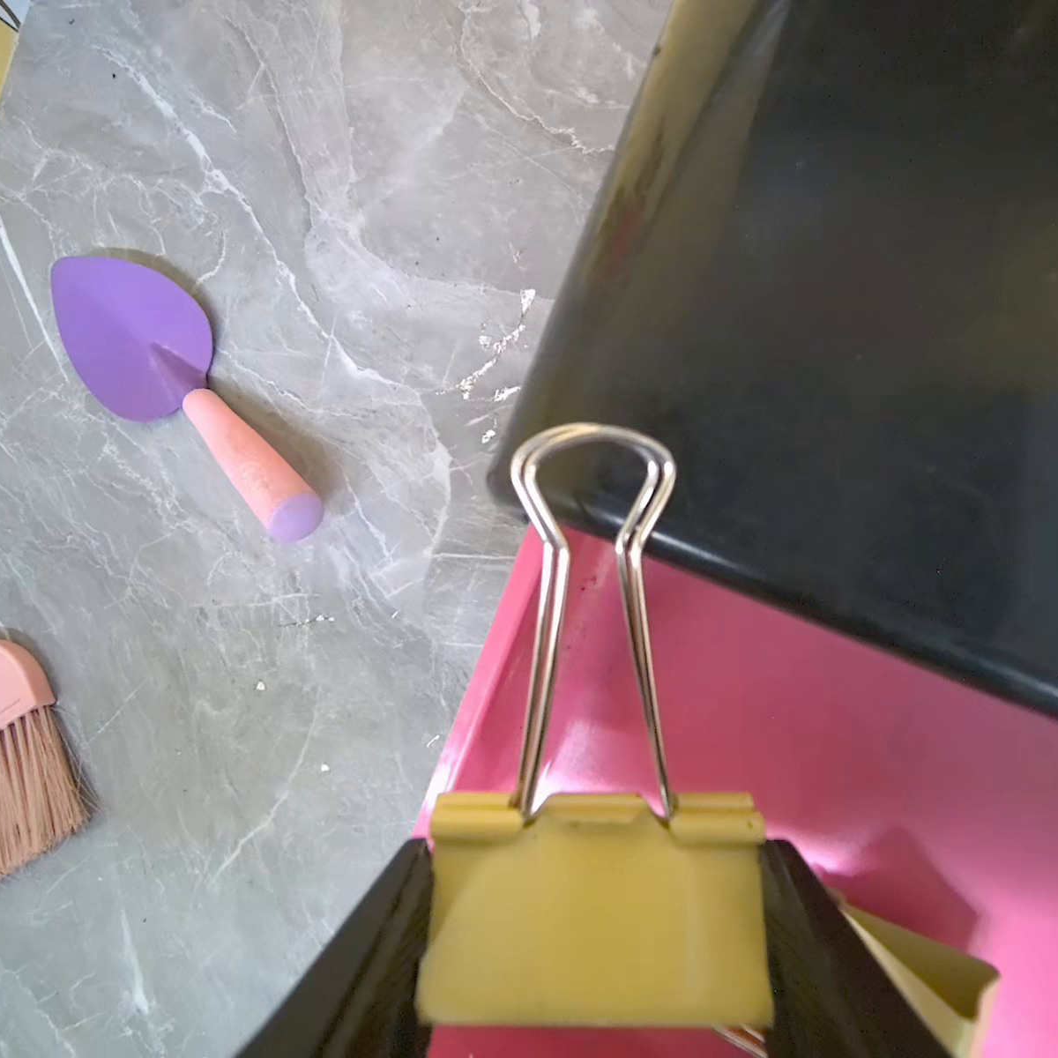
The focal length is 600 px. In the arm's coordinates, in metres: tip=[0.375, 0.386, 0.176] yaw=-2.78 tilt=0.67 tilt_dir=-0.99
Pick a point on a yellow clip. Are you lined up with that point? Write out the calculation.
Yellow clip: pixel (594, 898)
Spot straight below the gripper: (590, 871)
Error right in the picture ~ 0.002 m
Error up in the picture ~ 0.000 m
Picture right, in the arm's axes = (cos(yaw), sin(yaw)) = (cos(-2.78), sin(-2.78)) = (-0.935, -0.354)
Picture up, in the arm's axes = (-sin(yaw), cos(yaw)) = (0.354, -0.935)
Move = error right * picture right + error up * picture up = 0.002 * (-0.935, -0.354) + 0.000 * (0.354, -0.935) = (-0.002, -0.001) m
New position = tip + move = (0.375, 0.386) + (-0.002, -0.001) = (0.373, 0.385) m
Distance to move = sqrt((-0.002)**2 + (-0.001)**2) = 0.002 m
Lined up (within 0.02 m)? 0.002 < 0.02, so yes
